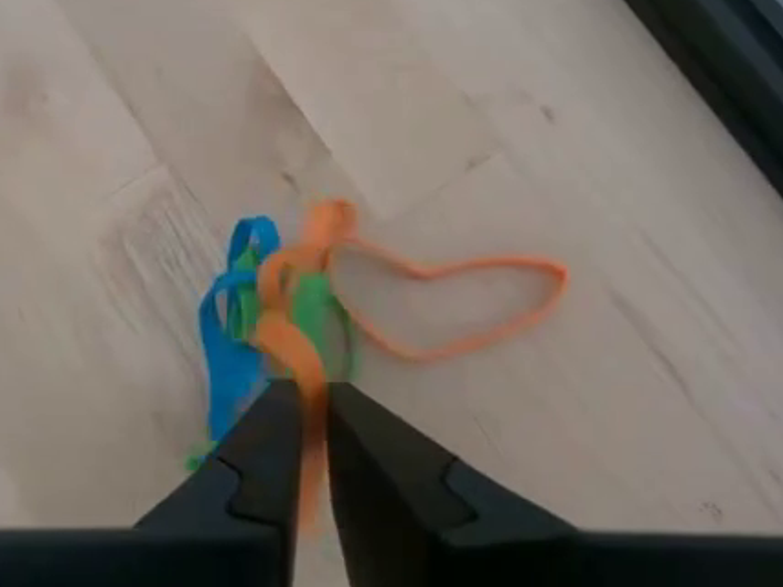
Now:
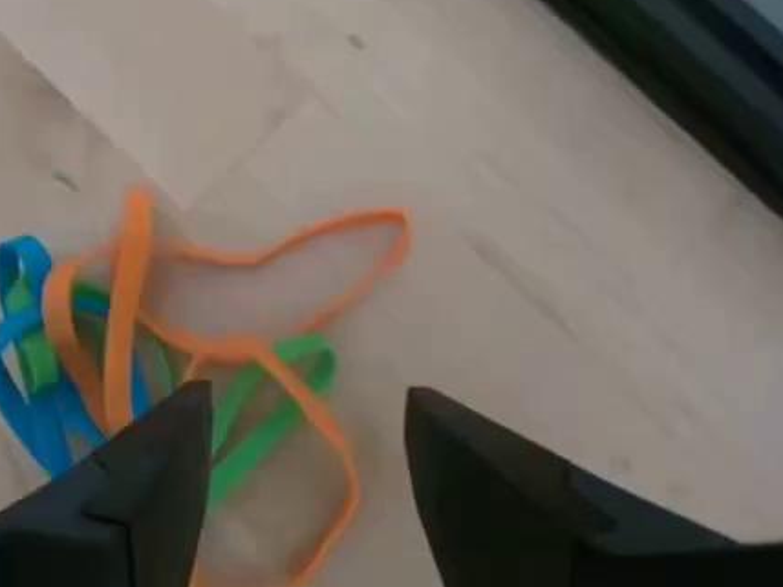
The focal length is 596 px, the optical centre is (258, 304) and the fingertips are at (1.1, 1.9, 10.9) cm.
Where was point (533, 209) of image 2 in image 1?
[674, 286]
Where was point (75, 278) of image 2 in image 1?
[288, 257]
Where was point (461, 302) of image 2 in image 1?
[600, 351]
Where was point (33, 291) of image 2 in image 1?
[257, 259]
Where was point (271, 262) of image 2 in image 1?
[443, 279]
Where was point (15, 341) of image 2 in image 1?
[231, 289]
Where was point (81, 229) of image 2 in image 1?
[295, 220]
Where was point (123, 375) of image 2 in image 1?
[309, 338]
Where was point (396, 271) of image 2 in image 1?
[548, 313]
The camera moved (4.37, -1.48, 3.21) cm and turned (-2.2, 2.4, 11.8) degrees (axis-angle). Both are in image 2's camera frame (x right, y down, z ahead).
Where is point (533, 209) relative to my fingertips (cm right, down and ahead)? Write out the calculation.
In image 1: (674, 286)
Lens distortion: small
Corrected for the turn = (674, 286) rotated by (2.2, -2.4, -11.8) degrees = (625, 184)
Parallax in x = 625 - 533 = 92 px
Pixels from centre = 625 - 258 = 367 px
Depth = (focal length * move right - pixels from centre * move ahead) / parallax = (596 * 4.37 - 367 * 3.21) / 92 = (2604.52 - 1178.07) / 92 = 1426.45 / 92 = 15.5 cm
Right of the camera = (x - centre x) * depth / focal length = (533 - 258) * 15.5 / 596 = 7.2 cm
Down from the camera = (y - centre y) * depth / focal length = (209 - 304) * 15.5 / 596 = -2.5 cm
From the fingertips = (right, down, depth) - fingertips = (7.2, -2.5, 15.5) - (1.1, 1.9, 10.9) = (6.1, -4.4, 4.6) cm
Is that point where the fingertips would close? no
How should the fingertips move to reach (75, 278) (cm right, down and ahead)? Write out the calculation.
In image 1: (288, 257)
Lens distortion: small
Corrected for the turn = (288, 257) rotated by (2.2, -2.4, -11.8) degrees = (251, 232)
Parallax in x = 251 - 75 = 176 px
Pixels from centre = 251 - 258 = -7 px
Depth = (focal length * move right - pixels from centre * move ahead) / parallax = (596 * 4.37 - (-7) * 3.21) / 176 = (2604.52 - (-22.47)) / 176 = 2626.99 / 176 = 14.9 cm
Right of the camera = (x - centre x) * depth / focal length = (75 - 258) * 14.9 / 596 = -4.6 cm
Down from the camera = (y - centre y) * depth / focal length = (278 - 304) * 14.9 / 596 = -0.7 cm
From the fingertips = (right, down, depth) - fingertips = (-4.6, -0.7, 14.9) - (1.1, 1.9, 10.9) = (-5.7, -2.6, 4.0) cm
Is that point where the fingertips would close? no
